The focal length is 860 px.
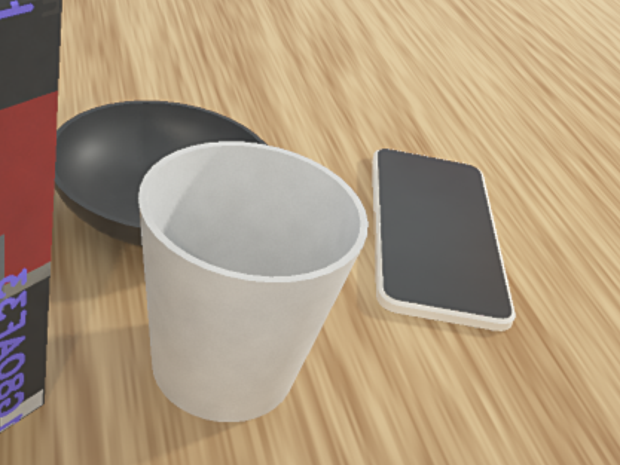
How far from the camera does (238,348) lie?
1.096 feet

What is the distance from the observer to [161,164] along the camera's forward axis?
0.351 m

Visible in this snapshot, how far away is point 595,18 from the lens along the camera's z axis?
0.861 meters

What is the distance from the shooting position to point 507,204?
0.549m

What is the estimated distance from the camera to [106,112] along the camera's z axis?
488 mm

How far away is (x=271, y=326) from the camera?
0.327m

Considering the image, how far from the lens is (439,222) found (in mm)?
504

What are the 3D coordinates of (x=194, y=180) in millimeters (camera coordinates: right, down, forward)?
(-50, -22, 371)

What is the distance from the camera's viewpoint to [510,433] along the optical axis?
39.8 centimetres

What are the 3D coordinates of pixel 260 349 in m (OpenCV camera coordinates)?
(-0.019, 0.045, 0.337)

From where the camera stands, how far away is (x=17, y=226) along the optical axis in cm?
28.9

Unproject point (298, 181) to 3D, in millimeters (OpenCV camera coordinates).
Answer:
(-5, -22, 379)
